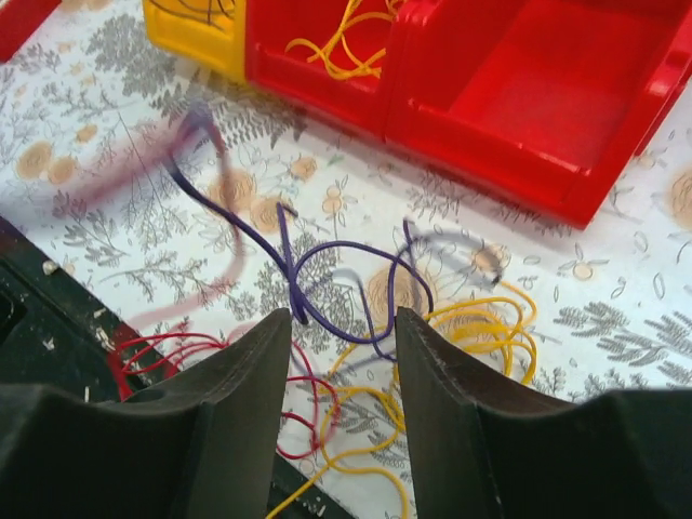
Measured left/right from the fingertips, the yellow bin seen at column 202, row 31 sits 105 mm to the left.
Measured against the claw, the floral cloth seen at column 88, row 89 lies left.
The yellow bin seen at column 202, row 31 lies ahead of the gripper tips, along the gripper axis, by 247 mm.
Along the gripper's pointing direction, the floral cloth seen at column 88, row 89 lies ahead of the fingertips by 301 mm.
